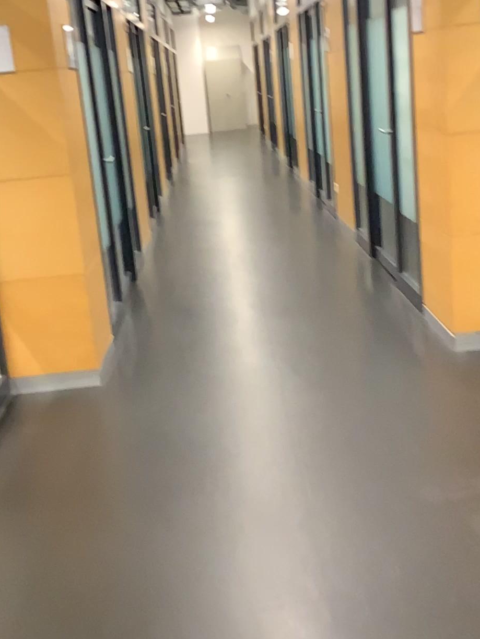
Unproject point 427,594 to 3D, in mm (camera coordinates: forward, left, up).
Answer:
(2397, -520, -761)

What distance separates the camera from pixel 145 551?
2.73 metres

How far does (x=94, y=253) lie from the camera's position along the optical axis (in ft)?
13.3

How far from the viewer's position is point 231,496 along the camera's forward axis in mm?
3034

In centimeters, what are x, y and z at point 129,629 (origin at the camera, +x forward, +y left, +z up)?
(236, 30, -85)

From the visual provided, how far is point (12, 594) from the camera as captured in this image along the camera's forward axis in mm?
2558

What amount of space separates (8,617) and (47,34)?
100 inches

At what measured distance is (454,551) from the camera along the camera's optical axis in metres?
2.60

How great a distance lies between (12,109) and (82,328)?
1113 mm

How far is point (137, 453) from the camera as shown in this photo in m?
3.45

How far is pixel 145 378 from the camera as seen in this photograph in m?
4.31

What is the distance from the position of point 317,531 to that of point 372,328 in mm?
2151

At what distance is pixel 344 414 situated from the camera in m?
3.66

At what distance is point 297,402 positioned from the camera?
151 inches

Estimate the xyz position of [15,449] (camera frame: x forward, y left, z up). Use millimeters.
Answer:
(3573, 953, -552)
